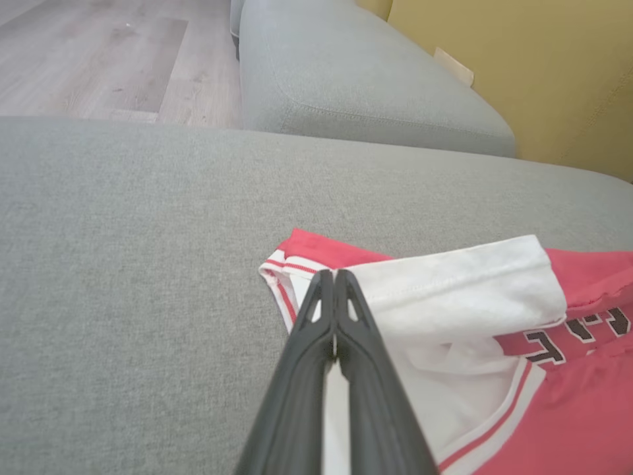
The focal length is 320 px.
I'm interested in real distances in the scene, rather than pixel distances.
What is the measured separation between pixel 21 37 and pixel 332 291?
1913mm

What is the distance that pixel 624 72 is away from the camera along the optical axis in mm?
543

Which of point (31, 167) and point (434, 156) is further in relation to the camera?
point (434, 156)

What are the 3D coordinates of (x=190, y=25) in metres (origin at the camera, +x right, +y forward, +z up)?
(-0.717, 1.887, 1.214)

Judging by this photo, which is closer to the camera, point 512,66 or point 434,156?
point 434,156

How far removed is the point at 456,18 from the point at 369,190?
989 mm

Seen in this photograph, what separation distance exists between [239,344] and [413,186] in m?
0.23

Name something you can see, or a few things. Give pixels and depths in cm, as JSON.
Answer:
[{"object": "garment", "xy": [570, 369], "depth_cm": 18.5}, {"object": "wooden floor", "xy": [57, 59], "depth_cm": 122.7}]

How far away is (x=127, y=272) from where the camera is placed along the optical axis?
0.19 m

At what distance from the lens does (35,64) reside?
3.847 ft

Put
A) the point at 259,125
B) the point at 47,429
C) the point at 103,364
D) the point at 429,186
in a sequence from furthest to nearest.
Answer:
the point at 259,125 → the point at 429,186 → the point at 103,364 → the point at 47,429

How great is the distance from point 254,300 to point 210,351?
3.8 centimetres

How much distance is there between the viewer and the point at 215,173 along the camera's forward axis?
281mm

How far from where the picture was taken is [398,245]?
252 millimetres

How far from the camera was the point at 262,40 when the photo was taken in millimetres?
804

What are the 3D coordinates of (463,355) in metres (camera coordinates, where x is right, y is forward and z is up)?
(0.085, 0.177, -0.068)

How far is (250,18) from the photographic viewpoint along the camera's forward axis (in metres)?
1.05

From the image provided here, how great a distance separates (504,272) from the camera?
15.4 centimetres
